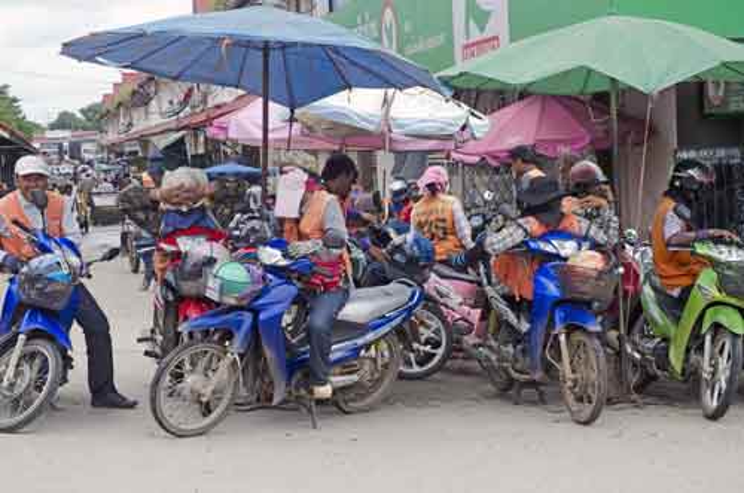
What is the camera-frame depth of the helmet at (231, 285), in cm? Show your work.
Opposite edges: (206, 282), (264, 282)
Real size across the view: about 34.6 cm
Apparent size = 264 - 206 = 58 px
Focal length: about 990 px
Distance = focal length * real size / apparent size = 990 * 34.6 / 58 = 590.6 cm
